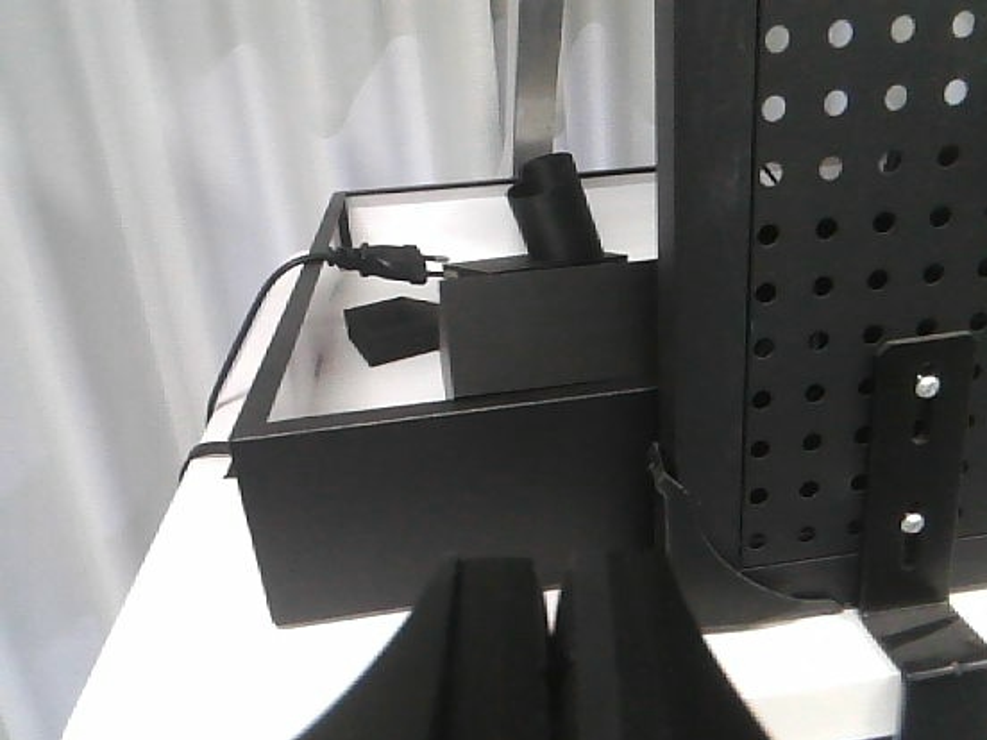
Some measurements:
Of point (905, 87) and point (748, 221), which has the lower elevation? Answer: Point (748, 221)
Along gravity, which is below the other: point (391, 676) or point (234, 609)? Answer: Point (234, 609)
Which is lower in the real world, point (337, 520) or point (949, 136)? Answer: Point (337, 520)
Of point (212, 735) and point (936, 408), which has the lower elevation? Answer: Point (212, 735)
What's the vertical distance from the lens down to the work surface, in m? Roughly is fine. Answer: 0.20 m
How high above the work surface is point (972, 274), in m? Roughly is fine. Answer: 0.11 m
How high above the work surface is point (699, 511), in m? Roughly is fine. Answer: 0.05 m
